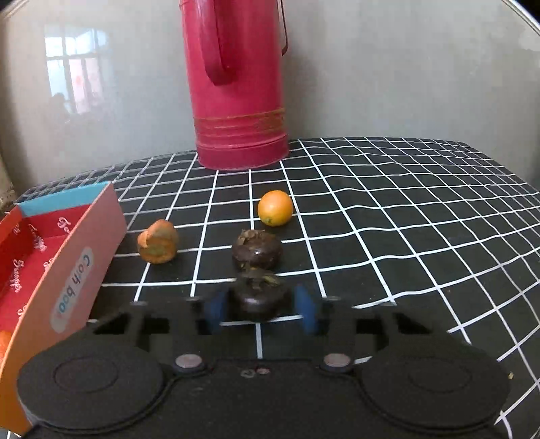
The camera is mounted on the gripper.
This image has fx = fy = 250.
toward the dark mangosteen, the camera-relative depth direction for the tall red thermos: closer
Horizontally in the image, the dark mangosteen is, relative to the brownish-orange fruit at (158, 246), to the right.
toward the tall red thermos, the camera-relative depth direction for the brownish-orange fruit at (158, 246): farther
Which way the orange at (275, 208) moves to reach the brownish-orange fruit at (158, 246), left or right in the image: left.
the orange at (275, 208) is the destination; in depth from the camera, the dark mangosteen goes farther
